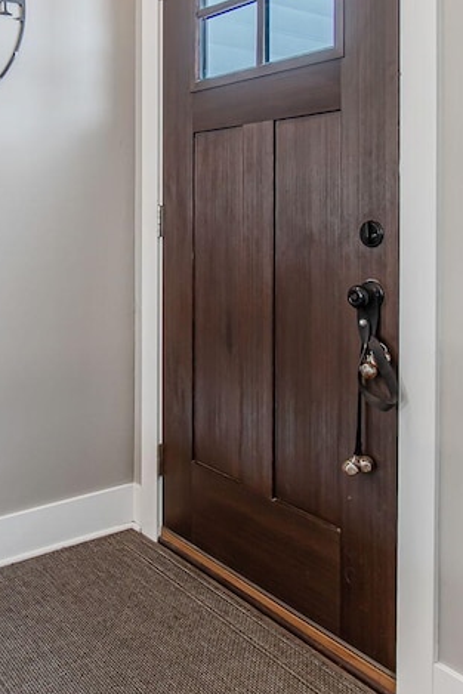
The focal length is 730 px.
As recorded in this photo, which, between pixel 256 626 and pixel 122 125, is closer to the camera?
pixel 256 626

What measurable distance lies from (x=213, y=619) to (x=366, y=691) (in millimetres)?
439

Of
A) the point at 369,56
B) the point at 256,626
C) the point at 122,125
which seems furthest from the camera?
the point at 122,125

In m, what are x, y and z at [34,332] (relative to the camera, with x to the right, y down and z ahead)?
(-0.64, -0.05, 2.31)

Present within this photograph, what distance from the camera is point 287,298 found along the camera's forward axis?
1.94 meters

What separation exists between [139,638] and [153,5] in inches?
73.9

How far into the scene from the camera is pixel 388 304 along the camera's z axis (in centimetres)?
168

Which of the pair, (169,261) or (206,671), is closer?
(206,671)

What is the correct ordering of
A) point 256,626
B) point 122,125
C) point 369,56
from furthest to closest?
point 122,125 → point 256,626 → point 369,56

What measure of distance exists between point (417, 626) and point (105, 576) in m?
0.97

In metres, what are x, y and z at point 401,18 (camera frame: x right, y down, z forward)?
(0.37, -0.71, 1.54)

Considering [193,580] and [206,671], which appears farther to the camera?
[193,580]

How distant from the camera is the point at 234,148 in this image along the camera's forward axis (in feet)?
6.64

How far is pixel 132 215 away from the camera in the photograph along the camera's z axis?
2.48 meters

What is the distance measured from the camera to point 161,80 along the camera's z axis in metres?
2.26

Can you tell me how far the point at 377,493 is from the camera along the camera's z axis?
1.77 m

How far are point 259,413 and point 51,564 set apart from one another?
849 millimetres

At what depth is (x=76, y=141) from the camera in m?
2.30

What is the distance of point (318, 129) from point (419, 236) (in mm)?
401

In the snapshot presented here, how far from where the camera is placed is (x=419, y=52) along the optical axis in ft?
4.97

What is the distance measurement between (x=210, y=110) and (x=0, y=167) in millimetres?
674

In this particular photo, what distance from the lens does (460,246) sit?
5.00ft

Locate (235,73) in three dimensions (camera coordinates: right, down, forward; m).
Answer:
(0.01, -0.77, 1.98)
